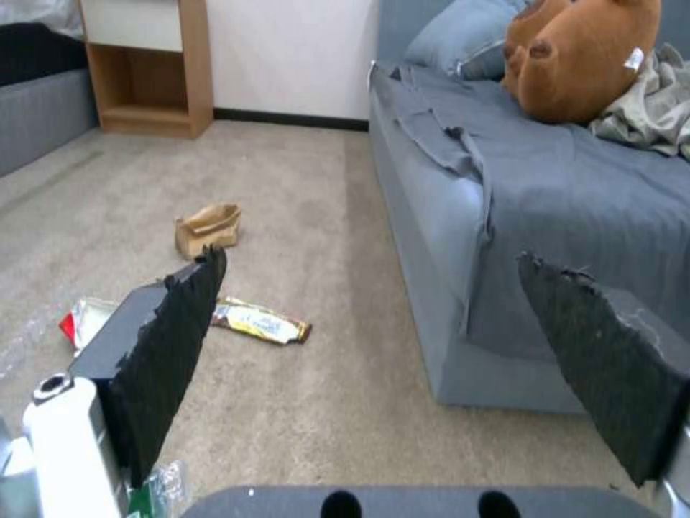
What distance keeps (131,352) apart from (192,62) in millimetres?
1716

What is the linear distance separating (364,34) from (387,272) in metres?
1.18

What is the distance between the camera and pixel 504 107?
82.8cm

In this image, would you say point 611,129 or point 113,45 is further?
point 113,45

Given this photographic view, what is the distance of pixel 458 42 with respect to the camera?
1185 mm

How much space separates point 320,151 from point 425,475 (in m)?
1.26

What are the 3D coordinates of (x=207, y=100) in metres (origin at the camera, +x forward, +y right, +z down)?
(1.701, -0.672, -0.585)

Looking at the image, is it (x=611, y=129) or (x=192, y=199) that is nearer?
(x=611, y=129)

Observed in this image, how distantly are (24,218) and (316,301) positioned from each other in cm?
83.2

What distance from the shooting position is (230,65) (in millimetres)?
1737

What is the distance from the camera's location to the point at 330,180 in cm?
132.8

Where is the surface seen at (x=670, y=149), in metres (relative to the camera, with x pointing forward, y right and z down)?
(0.632, 0.591, -0.151)

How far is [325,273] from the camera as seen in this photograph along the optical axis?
2.847 ft

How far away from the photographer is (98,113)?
155.6cm

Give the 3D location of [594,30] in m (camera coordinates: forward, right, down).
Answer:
(0.685, 0.493, -0.340)

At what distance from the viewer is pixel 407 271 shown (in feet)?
2.64

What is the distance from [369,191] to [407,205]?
556 millimetres

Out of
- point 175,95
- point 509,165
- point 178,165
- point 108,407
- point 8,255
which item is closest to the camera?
point 108,407

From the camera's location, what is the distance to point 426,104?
0.75 m

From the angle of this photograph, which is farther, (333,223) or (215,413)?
(333,223)

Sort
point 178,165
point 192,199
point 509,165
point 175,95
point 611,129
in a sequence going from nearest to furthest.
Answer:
point 509,165 → point 611,129 → point 192,199 → point 178,165 → point 175,95

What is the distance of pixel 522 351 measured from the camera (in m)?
0.47

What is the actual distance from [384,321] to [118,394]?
2.299ft
